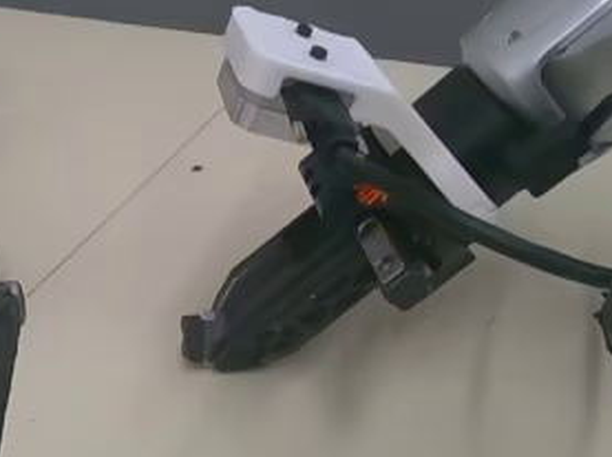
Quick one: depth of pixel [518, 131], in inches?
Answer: 11.1
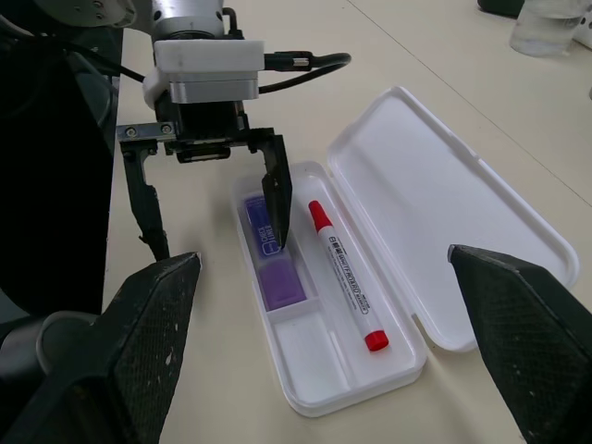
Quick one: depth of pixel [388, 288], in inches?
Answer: 9.9
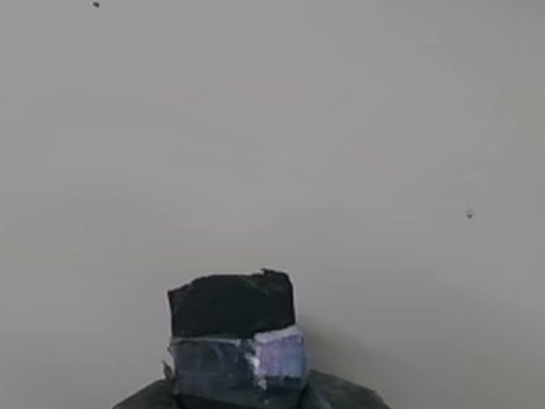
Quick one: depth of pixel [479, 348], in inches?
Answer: 4.5
